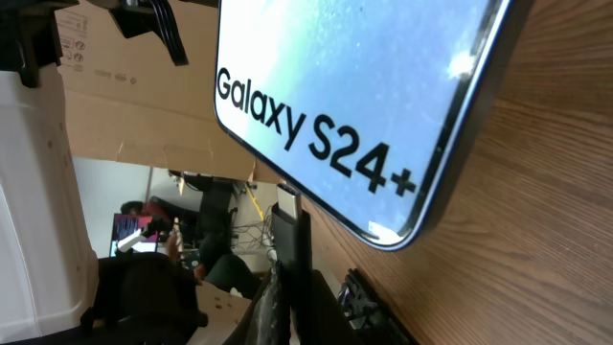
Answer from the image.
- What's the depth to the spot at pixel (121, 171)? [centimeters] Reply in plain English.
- The depth of the spot at pixel (121, 171) is 348.9 centimeters.
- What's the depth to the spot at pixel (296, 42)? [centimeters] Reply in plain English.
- The depth of the spot at pixel (296, 42) is 6.4 centimeters.
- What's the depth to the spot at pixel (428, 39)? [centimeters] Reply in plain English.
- The depth of the spot at pixel (428, 39) is 4.3 centimeters.
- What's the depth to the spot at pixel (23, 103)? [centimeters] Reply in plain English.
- The depth of the spot at pixel (23, 103) is 16.8 centimeters.
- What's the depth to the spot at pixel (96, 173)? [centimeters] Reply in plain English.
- The depth of the spot at pixel (96, 173) is 339.3 centimeters.
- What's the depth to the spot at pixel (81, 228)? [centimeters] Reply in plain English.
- The depth of the spot at pixel (81, 228) is 23.2 centimeters.
